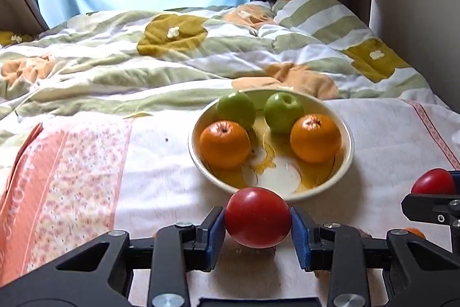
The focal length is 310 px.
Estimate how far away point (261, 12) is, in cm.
122.0
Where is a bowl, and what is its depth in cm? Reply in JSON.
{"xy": [274, 167], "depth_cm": 37.1}
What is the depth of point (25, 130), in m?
0.716
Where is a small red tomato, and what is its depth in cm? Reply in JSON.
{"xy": [258, 217], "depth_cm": 13.7}
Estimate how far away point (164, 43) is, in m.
0.975
